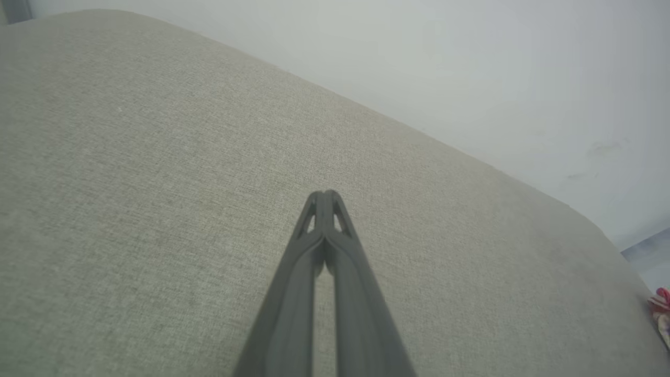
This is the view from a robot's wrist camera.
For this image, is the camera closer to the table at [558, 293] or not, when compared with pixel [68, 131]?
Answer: No
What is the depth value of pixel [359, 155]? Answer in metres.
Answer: 0.312 m
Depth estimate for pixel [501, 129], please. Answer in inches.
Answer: 25.1 in
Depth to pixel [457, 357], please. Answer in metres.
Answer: 0.192 m
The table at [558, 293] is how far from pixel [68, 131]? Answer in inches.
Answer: 19.8 in
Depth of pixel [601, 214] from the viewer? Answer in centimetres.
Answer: 78.4 cm
